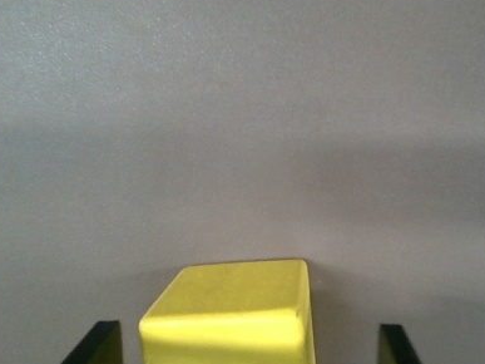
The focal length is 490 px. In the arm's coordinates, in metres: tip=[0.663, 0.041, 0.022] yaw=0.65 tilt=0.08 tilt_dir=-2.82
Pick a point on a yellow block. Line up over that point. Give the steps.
Yellow block: pixel (232, 363)
Going straight down, the gripper lands at: (254, 340)
Gap right in the picture ≈ -0.004 m
Gap up in the picture ≈ 0.003 m
Picture right, in the arm's axes = (cos(yaw), sin(yaw)) = (cos(0.65), sin(0.65)) = (0.796, 0.605)
Picture up, in the arm's axes = (-sin(yaw), cos(yaw)) = (-0.605, 0.796)
Move = gap right × picture right + gap up × picture up = -0.004 × (0.796, 0.605) + 0.003 × (-0.605, 0.796) = (-0.005, 0.000) m
Target = tip + move = (0.663, 0.041) + (-0.005, 0.000) = (0.658, 0.041) m
Length of the move = √((-0.005)² + 0.000²) = 0.005 m
Lined up before the move (within 0.02 m)? 0.005 < 0.02, so yes
